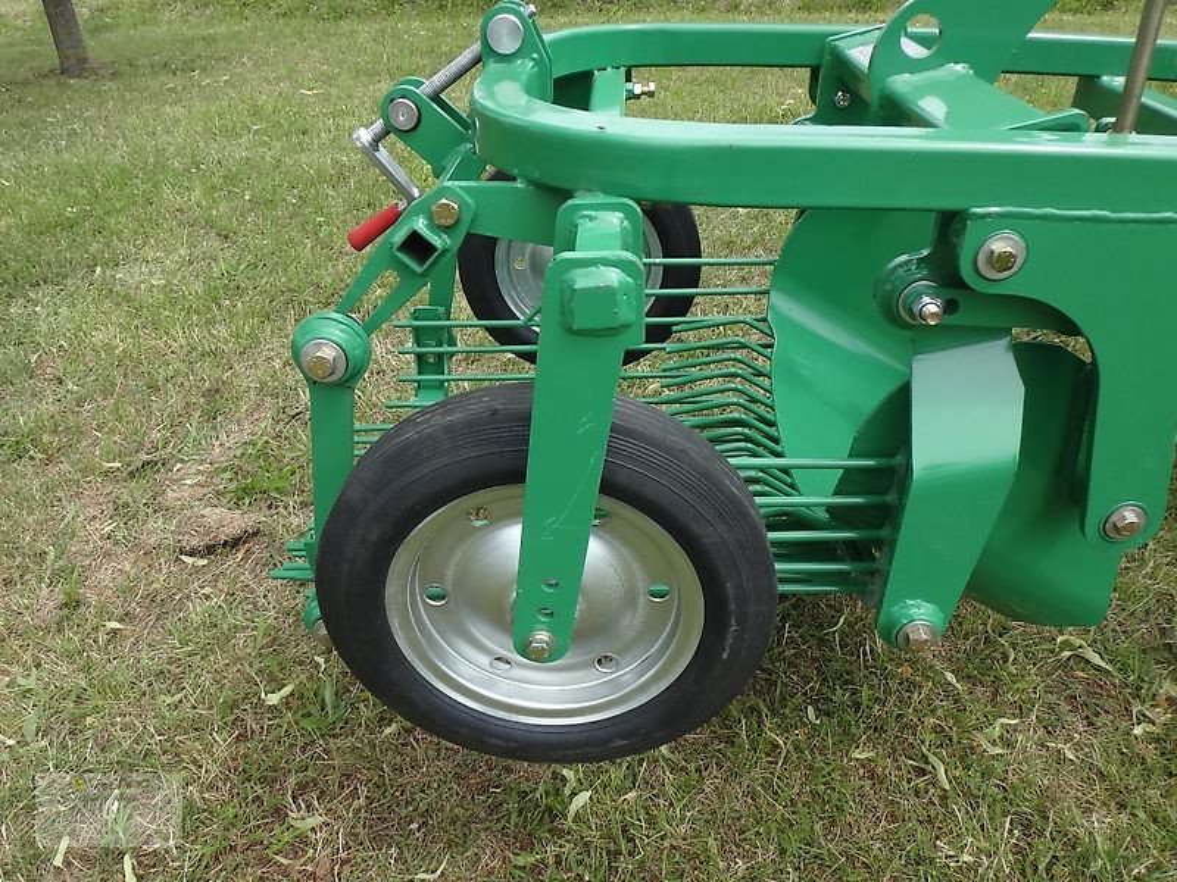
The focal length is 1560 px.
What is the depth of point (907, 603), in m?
1.319
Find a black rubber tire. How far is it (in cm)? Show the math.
Position in the image: (500, 459)
Opposite edges: (324, 538), (774, 596)
Apparent size = √((774 - 324)² + (596 - 538)²) = 454 px
Real size ≈ 36.4 cm
Distance = focal length · real size / apparent size = 1560 · 36.4 / 454 = 125.1 cm
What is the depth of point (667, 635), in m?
1.351
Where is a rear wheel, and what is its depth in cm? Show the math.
Position in the image: (467, 566)
Opposite edges: (321, 557), (771, 615)
Apparent size = √((771 - 321)² + (615 - 557)²) = 454 px
Real size ≈ 38.0 cm
Distance = focal length · real size / apparent size = 1560 · 38.0 / 454 = 130.6 cm
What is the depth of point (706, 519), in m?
1.229
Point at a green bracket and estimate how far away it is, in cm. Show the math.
Position in the image: (575, 409)
Opposite edges: (536, 660), (602, 197)
Apparent size = √((602 - 536)² + (660 - 197)²) = 468 px
Real size ≈ 35.7 cm
Distance = focal length · real size / apparent size = 1560 · 35.7 / 468 = 119.0 cm
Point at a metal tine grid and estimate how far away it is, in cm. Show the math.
Position in the image: (714, 407)
Opposite edges: (400, 319), (895, 504)
Apparent size = √((895 - 400)² + (504 - 319)²) = 528 px
Real size ≈ 58.5 cm
Distance = focal length · real size / apparent size = 1560 · 58.5 / 528 = 172.8 cm
